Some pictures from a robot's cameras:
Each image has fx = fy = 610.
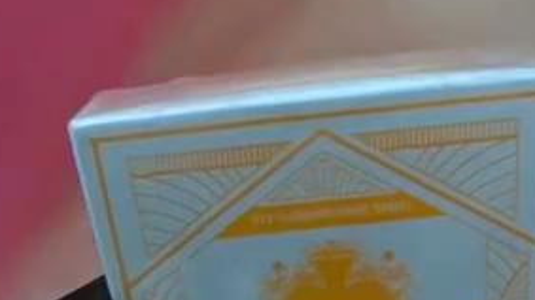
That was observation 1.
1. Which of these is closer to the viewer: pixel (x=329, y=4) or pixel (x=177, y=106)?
pixel (x=177, y=106)
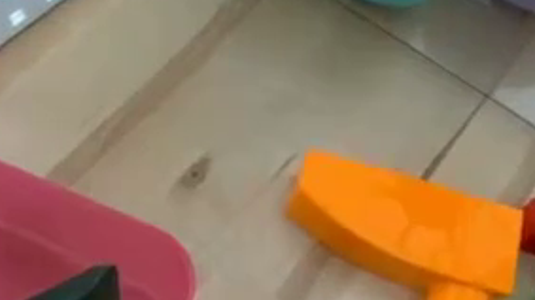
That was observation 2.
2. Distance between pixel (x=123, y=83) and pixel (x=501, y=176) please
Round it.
19 centimetres
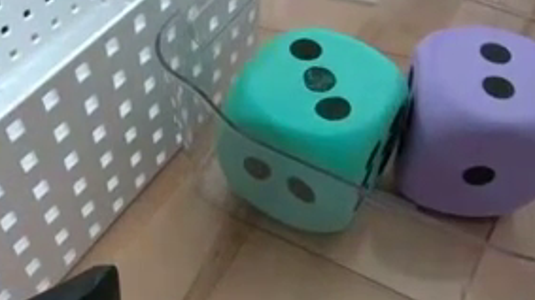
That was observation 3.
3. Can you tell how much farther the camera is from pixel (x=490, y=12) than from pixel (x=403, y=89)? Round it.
18 centimetres
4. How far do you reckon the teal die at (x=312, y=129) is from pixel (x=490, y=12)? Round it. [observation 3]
28 centimetres
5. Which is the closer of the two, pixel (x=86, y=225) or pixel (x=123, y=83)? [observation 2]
pixel (x=86, y=225)
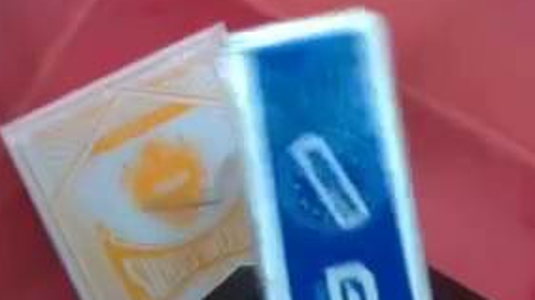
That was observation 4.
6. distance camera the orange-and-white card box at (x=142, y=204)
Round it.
16 centimetres
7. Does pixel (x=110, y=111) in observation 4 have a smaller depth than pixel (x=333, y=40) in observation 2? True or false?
true
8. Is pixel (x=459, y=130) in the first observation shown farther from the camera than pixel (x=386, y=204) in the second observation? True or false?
false
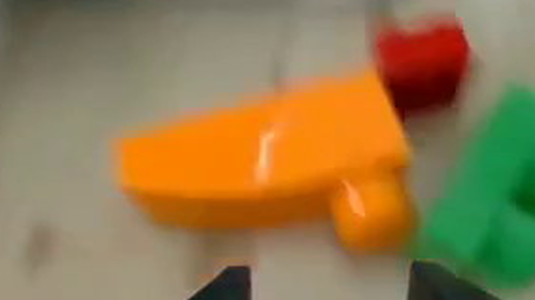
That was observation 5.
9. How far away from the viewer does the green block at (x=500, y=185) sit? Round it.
19 centimetres
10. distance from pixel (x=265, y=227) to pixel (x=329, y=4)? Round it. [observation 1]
12 centimetres
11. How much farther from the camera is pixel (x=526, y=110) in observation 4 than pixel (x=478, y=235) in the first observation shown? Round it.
11 centimetres
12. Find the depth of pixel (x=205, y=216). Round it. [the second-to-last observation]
16 centimetres
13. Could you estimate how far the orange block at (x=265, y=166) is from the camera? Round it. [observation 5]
20 centimetres
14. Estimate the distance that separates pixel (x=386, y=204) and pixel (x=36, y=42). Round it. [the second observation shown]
18 centimetres
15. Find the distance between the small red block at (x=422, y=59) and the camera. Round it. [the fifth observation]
21 centimetres
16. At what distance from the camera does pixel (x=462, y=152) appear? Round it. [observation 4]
19 centimetres
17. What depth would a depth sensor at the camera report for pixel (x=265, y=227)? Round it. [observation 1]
8 centimetres
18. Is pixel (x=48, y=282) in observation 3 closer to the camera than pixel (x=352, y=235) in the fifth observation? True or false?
false
